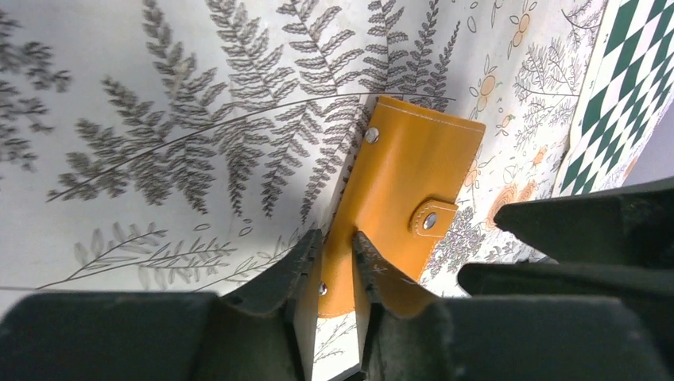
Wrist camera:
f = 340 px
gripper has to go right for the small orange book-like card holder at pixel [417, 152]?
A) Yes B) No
A) Yes
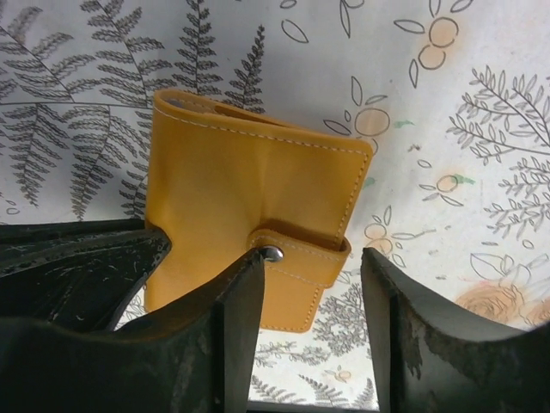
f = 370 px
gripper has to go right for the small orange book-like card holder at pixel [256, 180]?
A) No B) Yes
A) No
